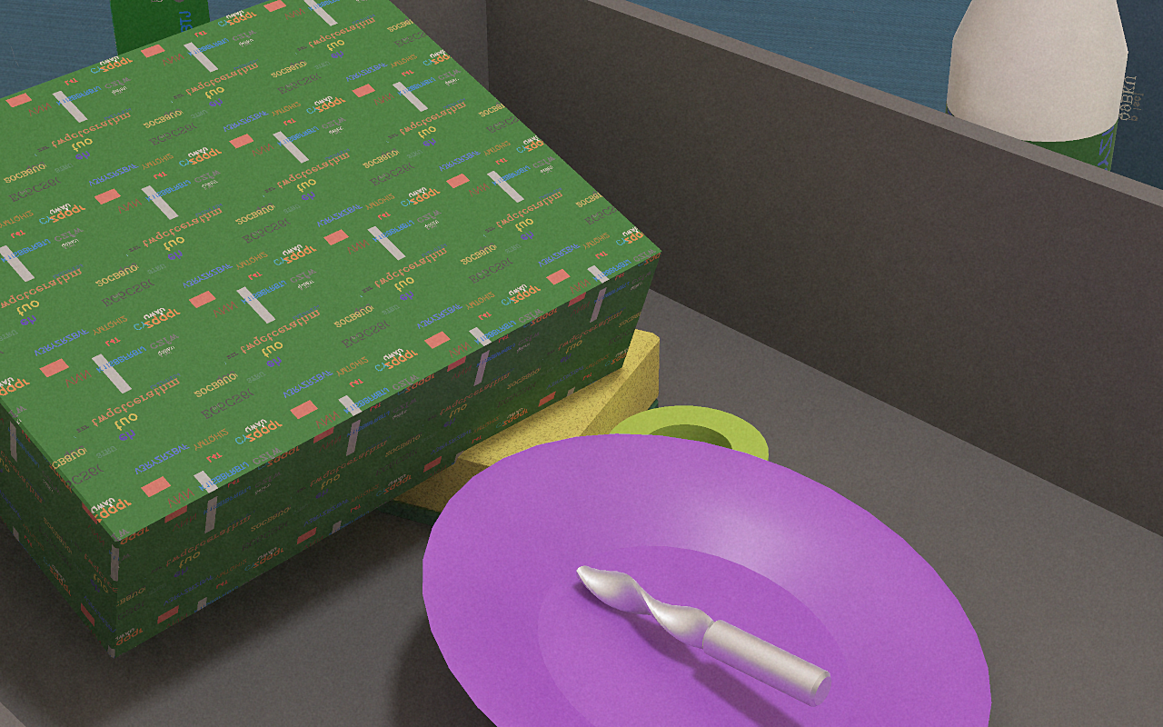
1. which one closer to camera, the point at column 638, row 677 or the point at column 630, row 120?
the point at column 638, row 677
2. If I'm looking through this camera, how far away is the point at column 776, row 642? No need to be exact. Spell it out.
fifty-seven centimetres
3. Camera distance of the point at column 1149, row 124? No need to be exact. Spell it out.
seventy-three centimetres
